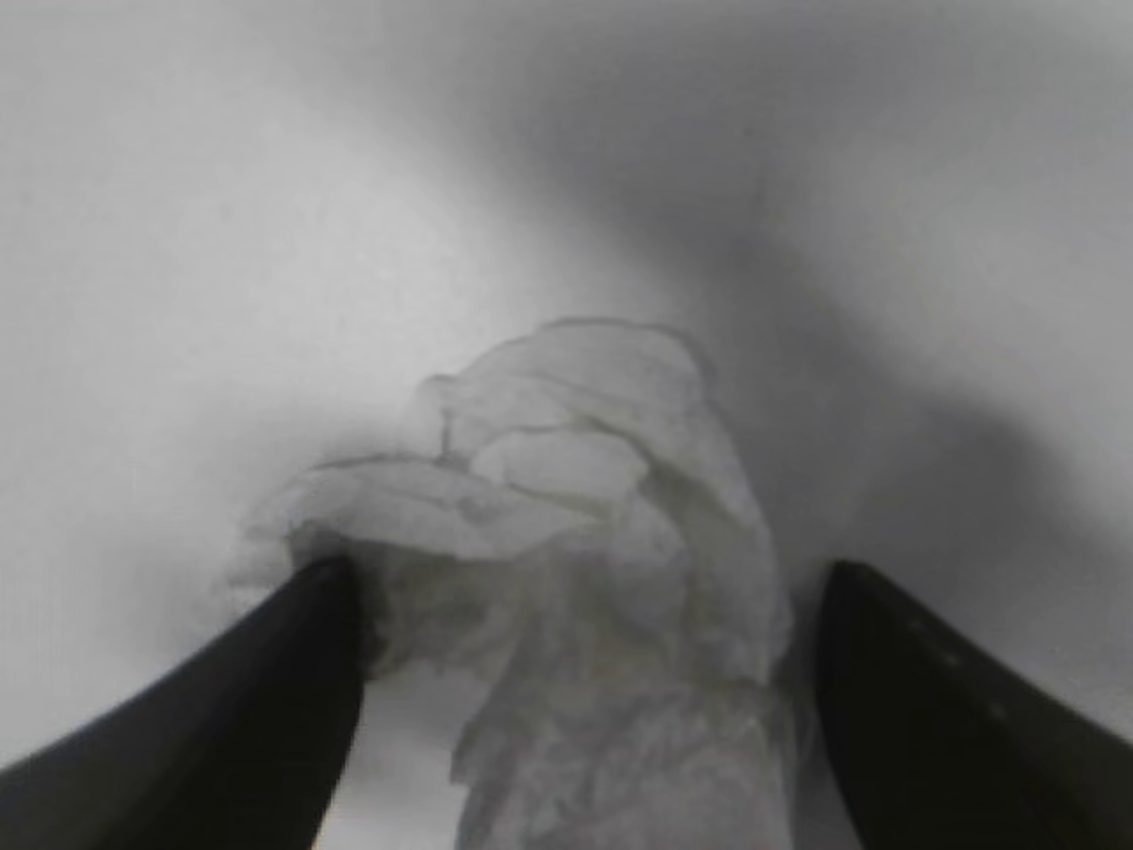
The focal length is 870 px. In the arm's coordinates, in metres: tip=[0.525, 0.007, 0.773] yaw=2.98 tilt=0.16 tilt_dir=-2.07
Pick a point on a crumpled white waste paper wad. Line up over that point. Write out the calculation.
Crumpled white waste paper wad: pixel (576, 468)
Going straight down, the gripper lands at: (583, 625)
Error right in the picture ≈ -0.002 m
Error up in the picture ≈ 0.025 m
Picture right, in the arm's axes = (cos(yaw), sin(yaw)) = (cos(2.98), sin(2.98)) = (-0.987, 0.161)
Picture up, in the arm's axes = (-sin(yaw), cos(yaw)) = (-0.161, -0.987)
Move = error right × picture right + error up × picture up = -0.002 × (-0.987, 0.161) + 0.025 × (-0.161, -0.987) = (-0.002, -0.025) m
Target = tip + move = (0.525, 0.007) + (-0.002, -0.025) = (0.523, -0.018) m
Distance to move = √((-0.002)² + (-0.025)²) = 0.025 m
Lined up before moving (within 0.02 m)? 0.025 ≥ 0.02, so no
